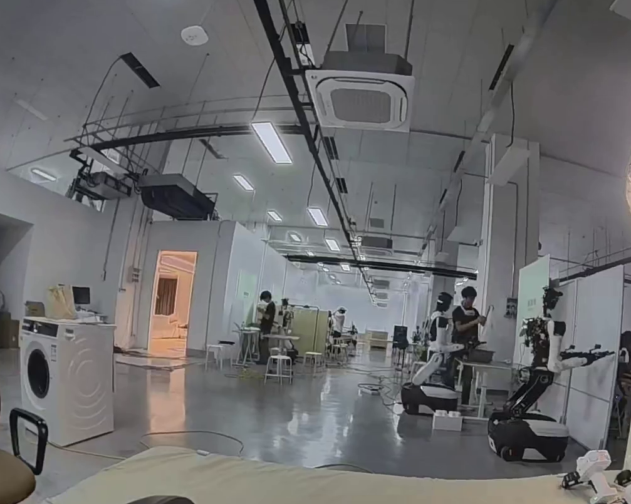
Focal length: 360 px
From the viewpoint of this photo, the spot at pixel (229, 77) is 5.991 m away.
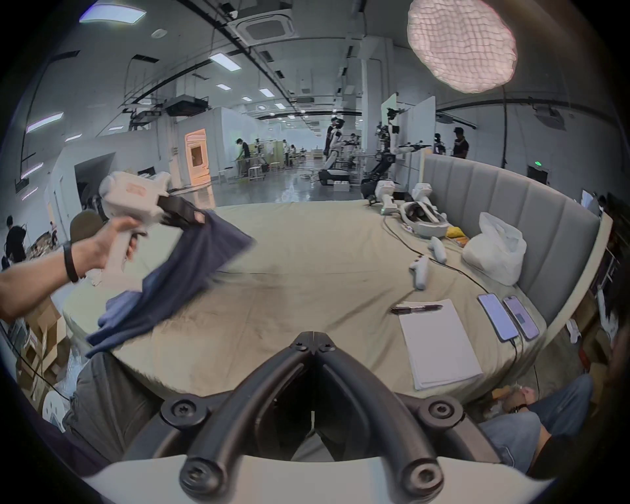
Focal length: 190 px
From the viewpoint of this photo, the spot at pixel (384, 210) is 0.930 m away.
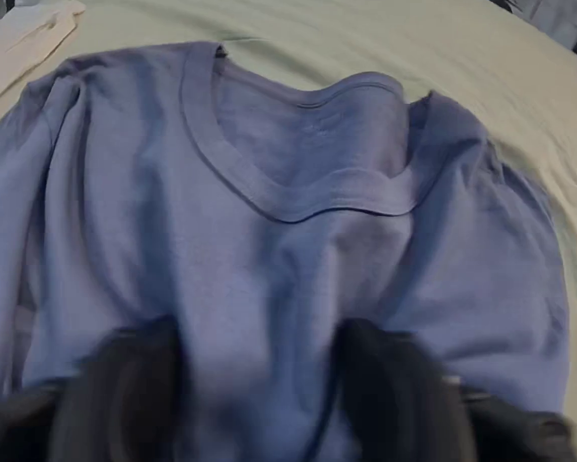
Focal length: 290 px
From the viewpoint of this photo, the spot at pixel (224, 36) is 0.191 m away.
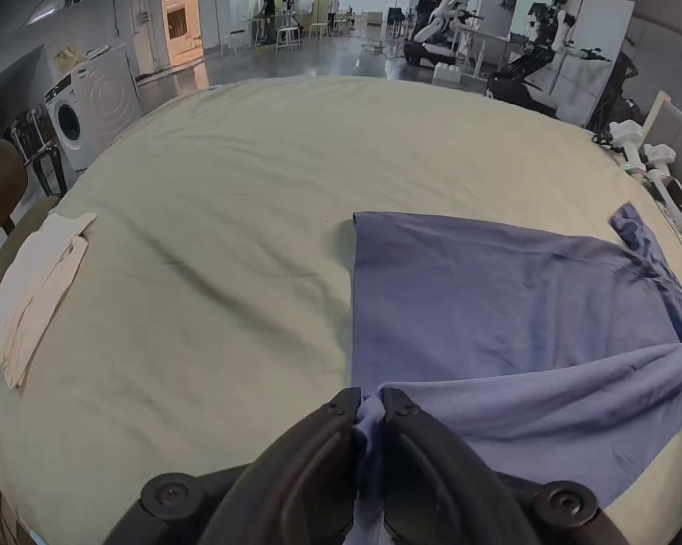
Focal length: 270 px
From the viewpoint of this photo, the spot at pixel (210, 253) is 0.260 m away.
